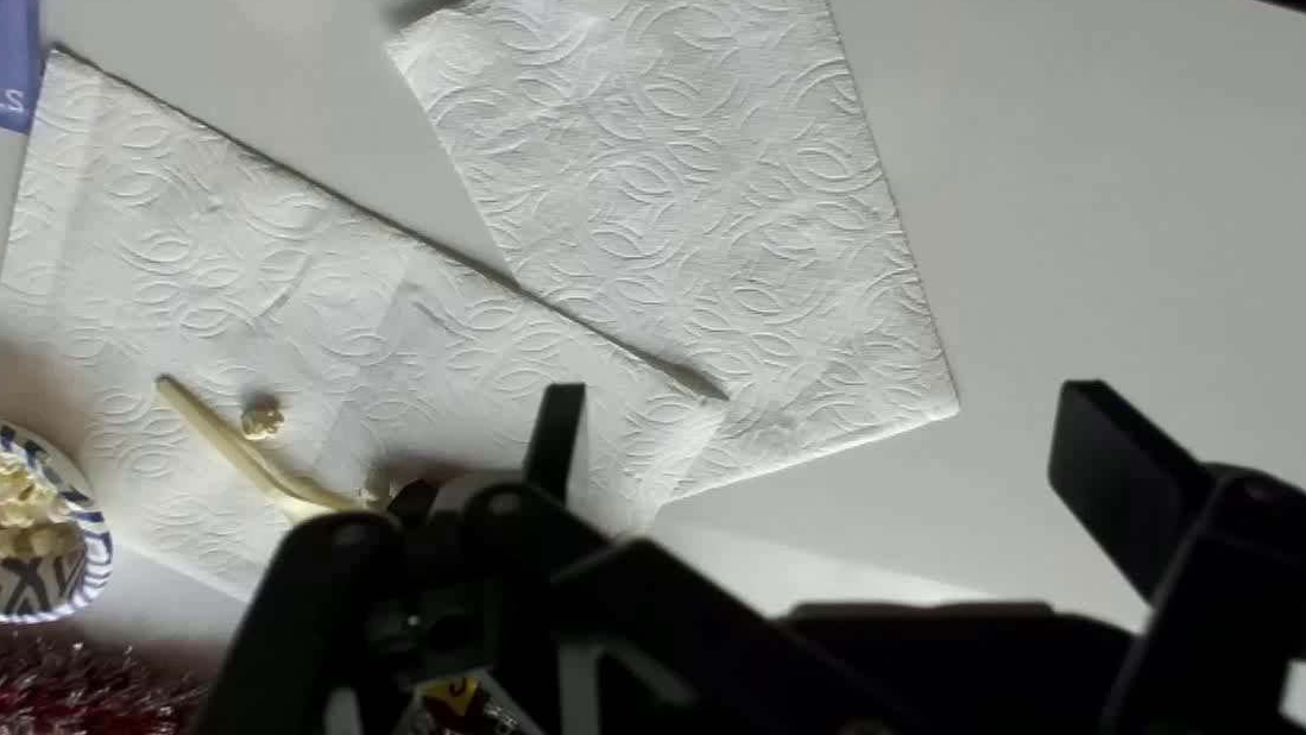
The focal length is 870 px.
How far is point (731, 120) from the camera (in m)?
0.396
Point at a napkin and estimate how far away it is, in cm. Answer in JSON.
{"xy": [631, 82], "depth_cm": 39.1}
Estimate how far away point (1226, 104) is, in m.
0.382
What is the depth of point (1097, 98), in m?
0.383
